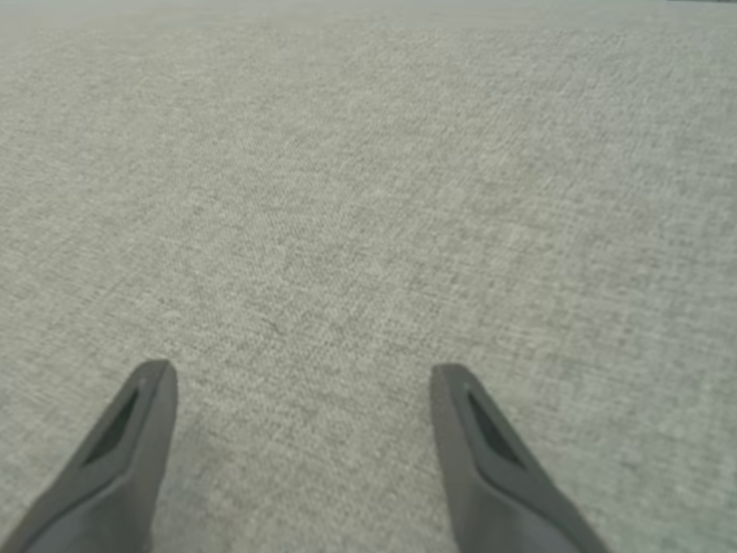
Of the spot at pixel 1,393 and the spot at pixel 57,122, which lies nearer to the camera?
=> The closer one is the spot at pixel 1,393.
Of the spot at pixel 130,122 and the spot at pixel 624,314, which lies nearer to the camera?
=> The closer one is the spot at pixel 624,314.
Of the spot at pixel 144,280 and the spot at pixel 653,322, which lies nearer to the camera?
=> The closer one is the spot at pixel 653,322.
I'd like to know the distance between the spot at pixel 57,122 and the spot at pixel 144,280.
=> I get 11.0 centimetres.
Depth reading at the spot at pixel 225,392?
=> Depth: 11.1 centimetres.
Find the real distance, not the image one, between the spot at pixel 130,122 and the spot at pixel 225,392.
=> Close to 13.0 centimetres.
